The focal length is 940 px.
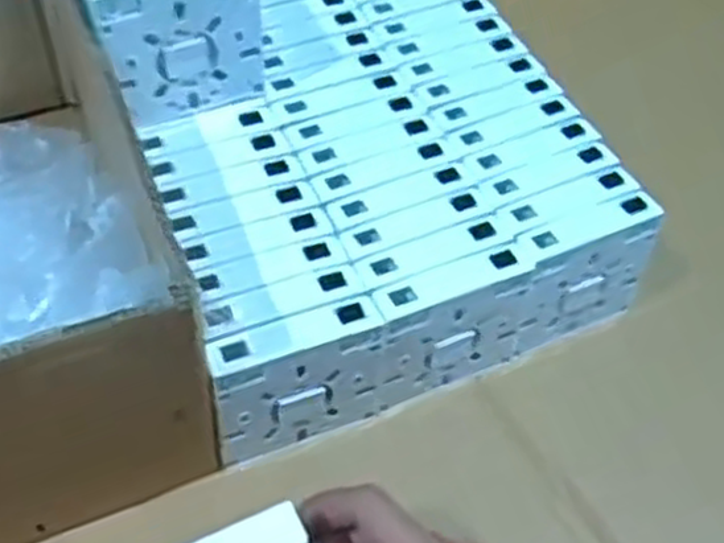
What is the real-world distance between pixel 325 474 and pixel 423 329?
0.291 ft

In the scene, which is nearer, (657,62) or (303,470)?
(303,470)

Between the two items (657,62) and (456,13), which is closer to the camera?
(456,13)

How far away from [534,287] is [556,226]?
3.4 centimetres

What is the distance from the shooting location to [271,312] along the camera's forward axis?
0.453 metres

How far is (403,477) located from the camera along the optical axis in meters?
0.488

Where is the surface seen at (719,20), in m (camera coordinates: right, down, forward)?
(0.354, -0.249, 0.923)

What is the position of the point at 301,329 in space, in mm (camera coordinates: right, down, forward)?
(-29, 28, 447)

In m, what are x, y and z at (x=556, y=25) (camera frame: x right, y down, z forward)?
(0.215, -0.270, 1.029)

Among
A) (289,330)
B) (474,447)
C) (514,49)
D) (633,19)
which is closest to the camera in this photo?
(289,330)

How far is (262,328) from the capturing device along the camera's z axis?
0.446m

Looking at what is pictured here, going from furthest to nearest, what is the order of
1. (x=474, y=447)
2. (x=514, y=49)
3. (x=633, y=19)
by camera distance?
(x=633, y=19) → (x=514, y=49) → (x=474, y=447)

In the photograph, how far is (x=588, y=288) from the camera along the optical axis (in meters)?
0.530

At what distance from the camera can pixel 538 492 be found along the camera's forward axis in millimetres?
492

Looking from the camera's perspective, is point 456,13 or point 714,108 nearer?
point 456,13

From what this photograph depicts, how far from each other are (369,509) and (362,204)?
172 millimetres

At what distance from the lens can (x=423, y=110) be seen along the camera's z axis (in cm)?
55.5

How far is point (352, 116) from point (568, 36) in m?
0.560

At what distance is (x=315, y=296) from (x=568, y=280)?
0.485ft

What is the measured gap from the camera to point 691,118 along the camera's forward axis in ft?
3.343

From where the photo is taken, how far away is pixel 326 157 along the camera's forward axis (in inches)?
20.52

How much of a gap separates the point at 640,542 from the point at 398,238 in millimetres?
199

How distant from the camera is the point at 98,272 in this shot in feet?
1.409
